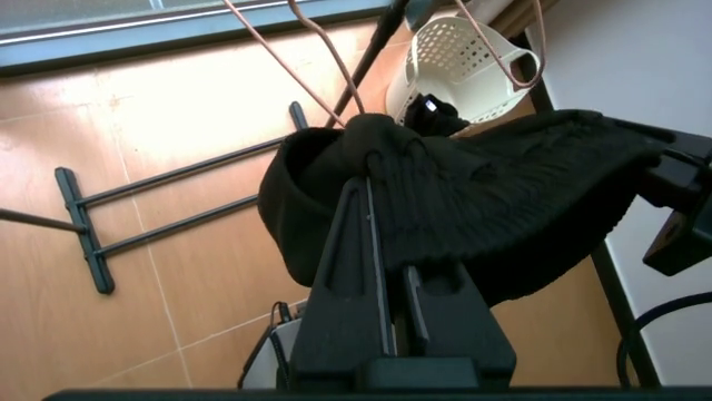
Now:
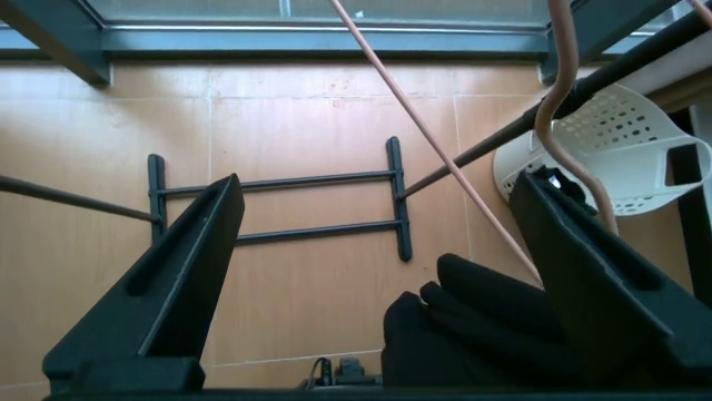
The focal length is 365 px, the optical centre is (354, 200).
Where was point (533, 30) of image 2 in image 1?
out of view
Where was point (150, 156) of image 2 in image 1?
[57, 170]
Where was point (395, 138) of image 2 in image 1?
[296, 103]
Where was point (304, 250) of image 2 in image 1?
[238, 221]
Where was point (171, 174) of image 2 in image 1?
[85, 183]
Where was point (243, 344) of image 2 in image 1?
[204, 321]
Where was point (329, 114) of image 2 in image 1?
[229, 93]
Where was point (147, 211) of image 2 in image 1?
[70, 223]
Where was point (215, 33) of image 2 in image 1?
[91, 36]
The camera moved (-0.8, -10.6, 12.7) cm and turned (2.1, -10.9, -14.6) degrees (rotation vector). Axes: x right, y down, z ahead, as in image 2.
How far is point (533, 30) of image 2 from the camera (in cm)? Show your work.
In image 1: out of view, so can't triangulate
Estimated depth ≈ 127.9 cm
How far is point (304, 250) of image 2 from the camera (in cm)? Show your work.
In image 1: (238, 221)
Lens distortion: small
Without the rotation = (238, 221) rotated by (-2.1, 10.9, 14.6) degrees = (307, 213)
Shift in y = 213 − 250 = -37 px
Pixels from centre = 213 − 200 = 13 px
Depth = (focal length × move down − pixels from centre × move ahead) / shift = (365 × (-10.6) − 13 × 12.7) / (-37) = (-3869 − 165.1) / (-37) = -4034.1 / (-37) = 109.0 cm
